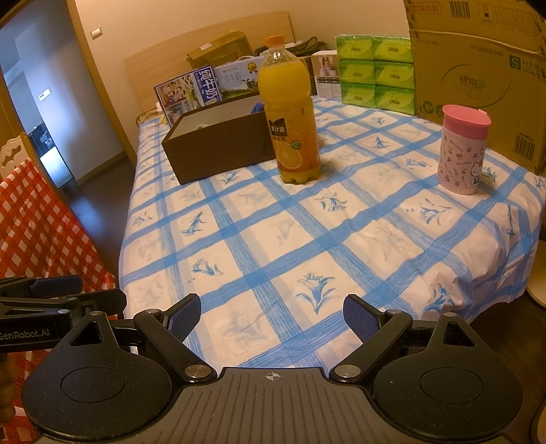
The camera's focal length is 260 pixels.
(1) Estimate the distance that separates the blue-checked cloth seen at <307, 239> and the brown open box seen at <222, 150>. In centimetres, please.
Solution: 30.1
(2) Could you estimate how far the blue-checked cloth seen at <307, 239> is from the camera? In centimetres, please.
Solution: 36.4
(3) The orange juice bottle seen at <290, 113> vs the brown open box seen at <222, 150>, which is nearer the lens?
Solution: orange juice bottle
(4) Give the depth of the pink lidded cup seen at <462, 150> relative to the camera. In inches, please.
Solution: 12.1
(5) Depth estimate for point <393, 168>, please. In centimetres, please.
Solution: 43.8
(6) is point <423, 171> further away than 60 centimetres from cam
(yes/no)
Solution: no
